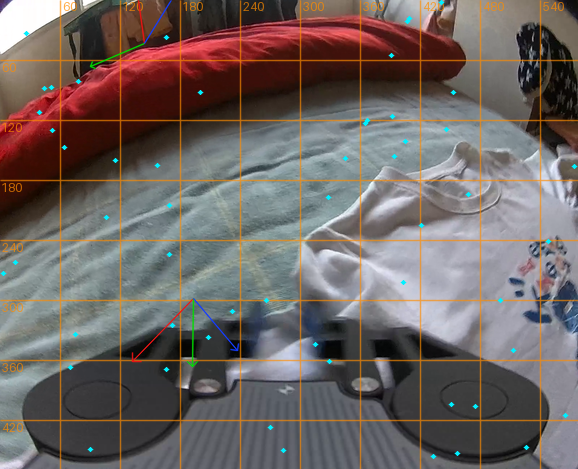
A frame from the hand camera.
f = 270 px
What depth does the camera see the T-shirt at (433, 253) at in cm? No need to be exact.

Approx. 19 centimeters

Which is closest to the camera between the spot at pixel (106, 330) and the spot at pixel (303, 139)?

The spot at pixel (106, 330)

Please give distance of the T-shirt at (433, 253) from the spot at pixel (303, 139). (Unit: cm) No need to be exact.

Approx. 20 centimeters

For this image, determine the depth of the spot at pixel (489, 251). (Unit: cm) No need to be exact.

Approx. 18 centimeters

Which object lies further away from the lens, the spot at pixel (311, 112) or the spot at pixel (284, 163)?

The spot at pixel (311, 112)

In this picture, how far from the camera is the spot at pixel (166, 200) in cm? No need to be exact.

Approx. 25 centimeters

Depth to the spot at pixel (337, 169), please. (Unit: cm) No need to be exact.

Approx. 27 centimeters

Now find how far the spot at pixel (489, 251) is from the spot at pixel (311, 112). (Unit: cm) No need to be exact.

Approx. 30 centimeters

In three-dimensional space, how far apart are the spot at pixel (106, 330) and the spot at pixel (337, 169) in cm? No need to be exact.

Approx. 26 centimeters

